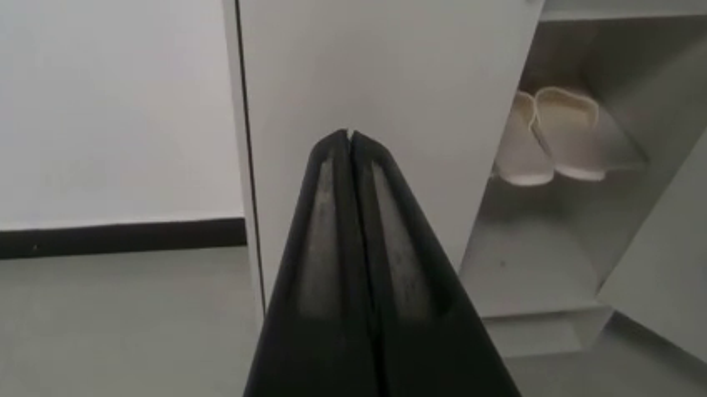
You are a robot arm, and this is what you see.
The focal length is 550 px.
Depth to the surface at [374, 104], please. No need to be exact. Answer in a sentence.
The image puts the surface at [374, 104] at a depth of 43 centimetres.
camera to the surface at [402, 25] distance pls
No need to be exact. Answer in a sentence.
The surface at [402, 25] appears at a camera distance of 38 centimetres.
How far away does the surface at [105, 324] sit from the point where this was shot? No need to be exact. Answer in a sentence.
In this image, the depth of the surface at [105, 324] is roughly 79 centimetres.
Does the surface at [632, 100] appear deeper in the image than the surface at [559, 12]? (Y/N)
Y
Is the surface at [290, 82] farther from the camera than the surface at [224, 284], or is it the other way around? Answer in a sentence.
Of the surface at [290, 82] and the surface at [224, 284], the one sitting further away is the surface at [224, 284].
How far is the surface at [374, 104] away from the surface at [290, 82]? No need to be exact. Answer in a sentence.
The segment joining the surface at [374, 104] and the surface at [290, 82] has a length of 7 centimetres.
